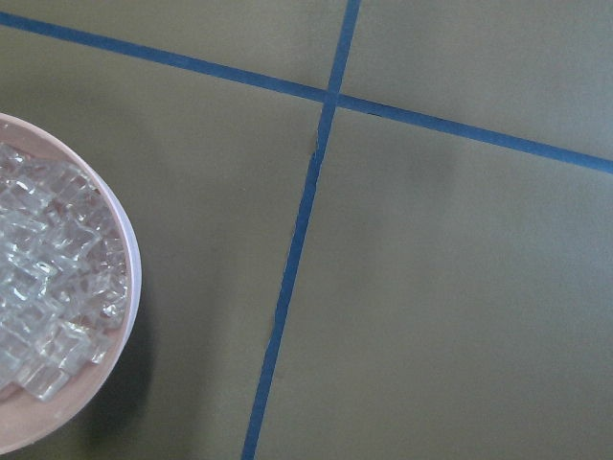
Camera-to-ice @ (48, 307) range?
about 11.5 inches
